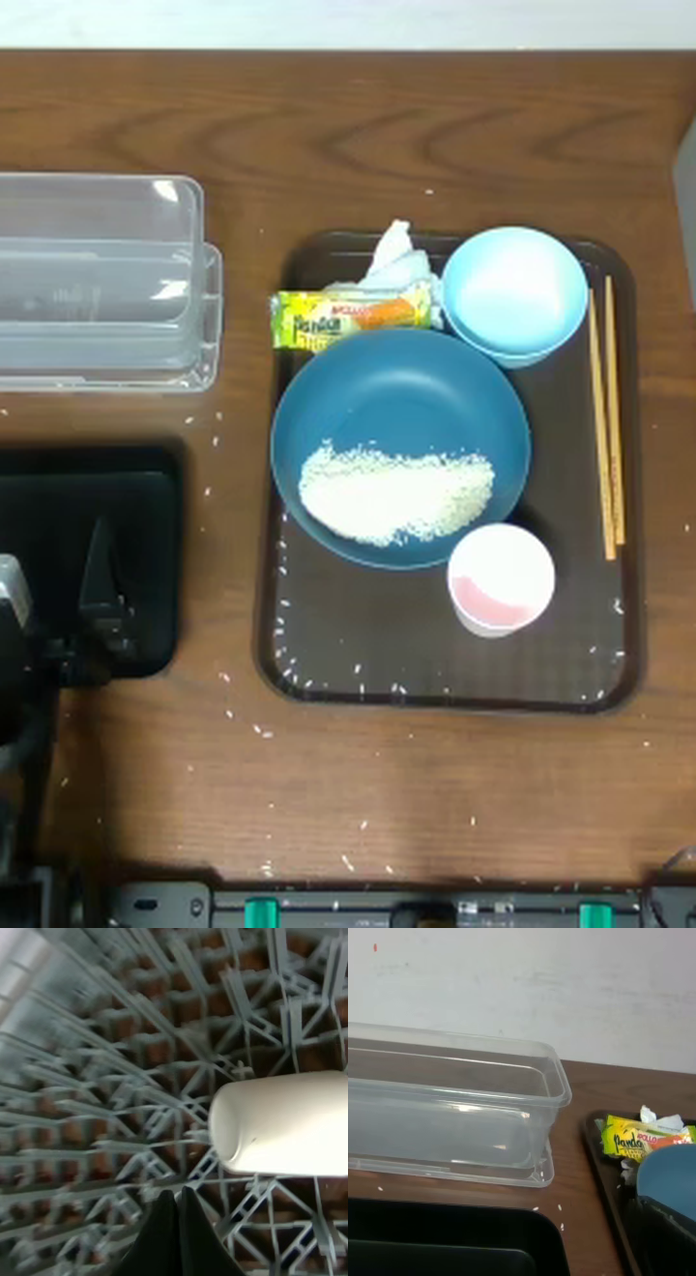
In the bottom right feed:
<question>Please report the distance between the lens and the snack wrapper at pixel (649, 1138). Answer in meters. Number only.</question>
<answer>0.373</answer>
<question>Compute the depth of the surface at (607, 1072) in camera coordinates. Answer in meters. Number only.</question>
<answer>0.622</answer>
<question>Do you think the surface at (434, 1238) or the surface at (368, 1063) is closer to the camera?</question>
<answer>surface at (434, 1238)</answer>
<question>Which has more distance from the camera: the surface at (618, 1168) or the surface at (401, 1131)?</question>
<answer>surface at (618, 1168)</answer>
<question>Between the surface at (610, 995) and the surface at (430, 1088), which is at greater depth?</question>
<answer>surface at (610, 995)</answer>
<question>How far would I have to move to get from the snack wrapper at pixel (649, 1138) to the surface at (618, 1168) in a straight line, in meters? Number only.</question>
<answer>0.048</answer>
